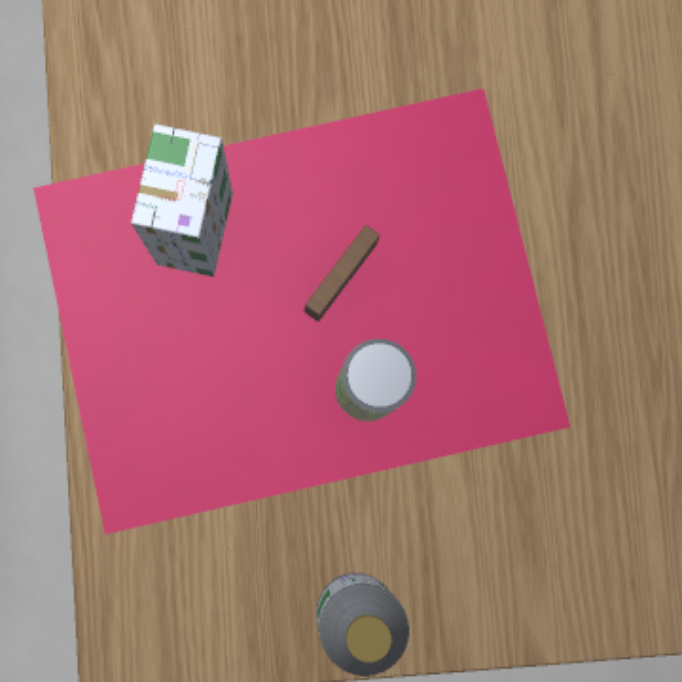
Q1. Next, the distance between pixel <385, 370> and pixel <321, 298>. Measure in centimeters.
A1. 12

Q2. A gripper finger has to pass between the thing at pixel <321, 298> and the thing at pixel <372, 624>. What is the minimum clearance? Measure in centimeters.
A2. 21

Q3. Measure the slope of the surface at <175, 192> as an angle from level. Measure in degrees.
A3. 0

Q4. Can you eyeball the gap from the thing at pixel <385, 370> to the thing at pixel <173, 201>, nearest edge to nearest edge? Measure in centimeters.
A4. 13

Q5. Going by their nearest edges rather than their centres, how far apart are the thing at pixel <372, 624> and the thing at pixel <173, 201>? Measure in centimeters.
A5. 27

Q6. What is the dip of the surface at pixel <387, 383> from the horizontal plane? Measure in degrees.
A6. 0

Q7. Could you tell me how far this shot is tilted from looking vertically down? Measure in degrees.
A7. 7

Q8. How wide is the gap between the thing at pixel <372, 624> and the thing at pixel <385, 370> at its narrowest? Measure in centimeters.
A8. 12

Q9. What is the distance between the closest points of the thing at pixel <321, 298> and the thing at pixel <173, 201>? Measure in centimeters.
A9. 8

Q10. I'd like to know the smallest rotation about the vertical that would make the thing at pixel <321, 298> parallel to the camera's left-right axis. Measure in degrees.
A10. 53

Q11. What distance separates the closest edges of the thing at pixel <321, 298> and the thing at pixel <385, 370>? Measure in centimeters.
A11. 4

